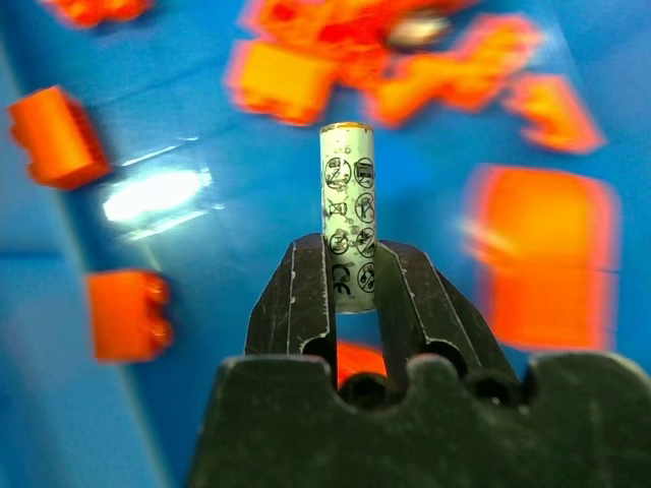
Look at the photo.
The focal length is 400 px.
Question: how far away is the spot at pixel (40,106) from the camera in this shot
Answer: I'd estimate 128 mm.

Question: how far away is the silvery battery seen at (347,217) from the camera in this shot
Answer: I'd estimate 106 mm.

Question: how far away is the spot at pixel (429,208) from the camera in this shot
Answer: I'd estimate 145 mm.

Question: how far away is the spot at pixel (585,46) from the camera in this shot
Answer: I'd estimate 149 mm.

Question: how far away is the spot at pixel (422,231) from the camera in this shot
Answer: I'd estimate 143 mm.

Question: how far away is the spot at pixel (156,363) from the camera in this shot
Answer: I'd estimate 137 mm.

